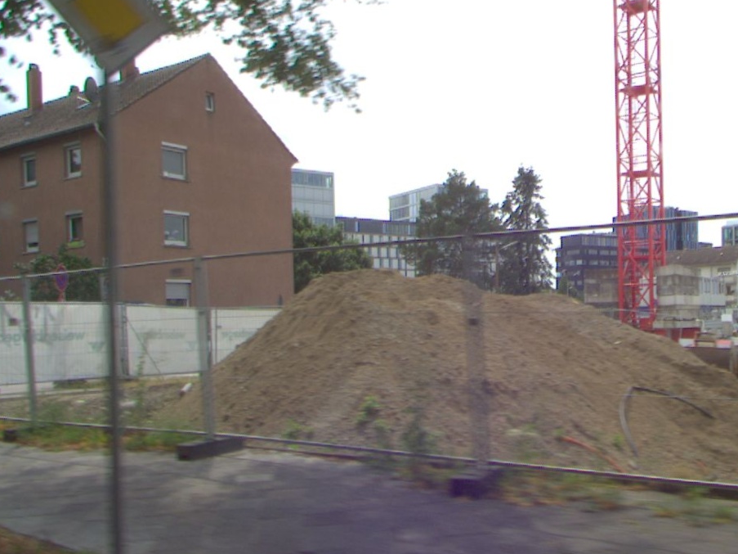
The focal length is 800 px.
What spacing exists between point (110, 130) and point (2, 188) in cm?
3907

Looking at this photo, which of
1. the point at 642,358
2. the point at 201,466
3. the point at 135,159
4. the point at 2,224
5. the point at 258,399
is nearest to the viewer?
the point at 201,466

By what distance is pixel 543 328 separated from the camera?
666 inches

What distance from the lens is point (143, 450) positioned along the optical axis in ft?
30.7

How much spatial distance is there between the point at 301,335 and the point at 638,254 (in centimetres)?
3241

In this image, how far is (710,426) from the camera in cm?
1548

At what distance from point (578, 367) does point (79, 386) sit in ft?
39.3

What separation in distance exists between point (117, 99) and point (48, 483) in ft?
16.0

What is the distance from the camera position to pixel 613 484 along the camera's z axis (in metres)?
12.7

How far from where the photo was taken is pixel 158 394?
1951 centimetres

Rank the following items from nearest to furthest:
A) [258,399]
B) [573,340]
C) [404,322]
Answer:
1. [258,399]
2. [404,322]
3. [573,340]

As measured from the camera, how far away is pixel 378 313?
608 inches

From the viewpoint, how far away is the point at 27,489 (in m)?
7.49

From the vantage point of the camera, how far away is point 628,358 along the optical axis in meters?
17.1

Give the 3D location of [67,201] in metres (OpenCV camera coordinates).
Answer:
(-12.31, -2.93, 36.29)

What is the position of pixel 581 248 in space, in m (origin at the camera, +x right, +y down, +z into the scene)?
(1.59, -0.21, 5.85)

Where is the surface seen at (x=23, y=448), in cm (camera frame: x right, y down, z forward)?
(-395, 193, 1002)

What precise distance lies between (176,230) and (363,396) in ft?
89.3

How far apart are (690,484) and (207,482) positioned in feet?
31.3

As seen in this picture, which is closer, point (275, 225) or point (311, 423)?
point (311, 423)

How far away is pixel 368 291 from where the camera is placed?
17.1m

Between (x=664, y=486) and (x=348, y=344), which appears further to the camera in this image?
(x=348, y=344)
